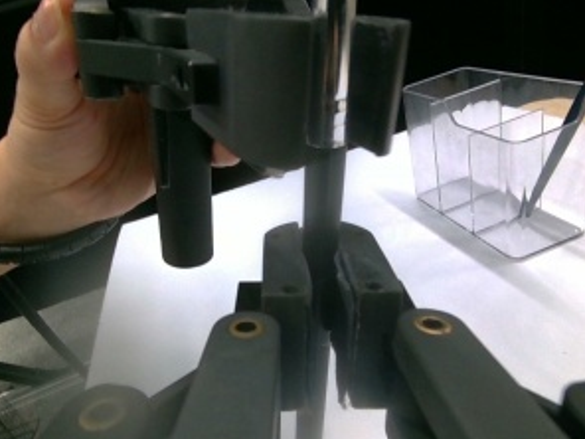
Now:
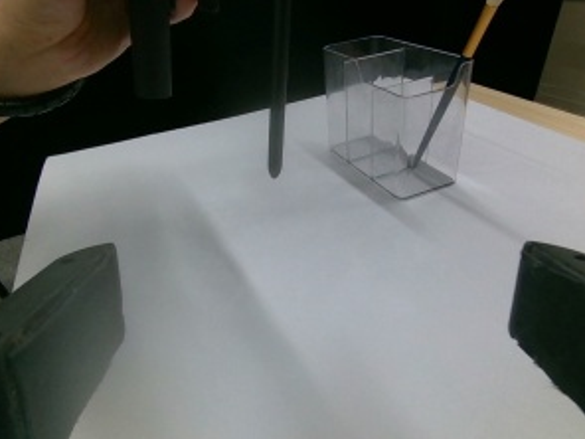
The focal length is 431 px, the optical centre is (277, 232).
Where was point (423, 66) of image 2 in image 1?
[527, 94]
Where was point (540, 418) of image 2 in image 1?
out of view
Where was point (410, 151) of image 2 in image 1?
[520, 196]
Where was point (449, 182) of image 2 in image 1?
[577, 234]
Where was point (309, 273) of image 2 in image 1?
hidden
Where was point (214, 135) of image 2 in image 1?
[285, 189]
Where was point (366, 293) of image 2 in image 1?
hidden
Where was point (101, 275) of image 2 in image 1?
on the gripper
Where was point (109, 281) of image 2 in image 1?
on the gripper
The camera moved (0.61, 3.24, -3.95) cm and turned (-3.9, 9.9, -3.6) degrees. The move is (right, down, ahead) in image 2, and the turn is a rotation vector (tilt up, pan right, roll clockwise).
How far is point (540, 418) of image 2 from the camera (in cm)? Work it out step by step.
Same point in image 1: out of view, so can't triangulate
Estimated depth ≈ 18.7 cm
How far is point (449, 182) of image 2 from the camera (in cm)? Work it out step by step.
Same point in image 1: (577, 234)
Lens distortion: small
With the camera's turn undone = (577, 234) rotated by (3.9, -9.9, 3.6) degrees = (478, 221)
Shift in y = 221 - 182 = 39 px
Pixels from centre = 221 - 232 = -11 px
Depth = (focal length × move down - pixels from centre × move ahead) / shift = (431 × 3.24 - (-11) × (-3.95)) / 39 = (1396.44 - 43.45) / 39 = 1352.99 / 39 = 34.7 cm
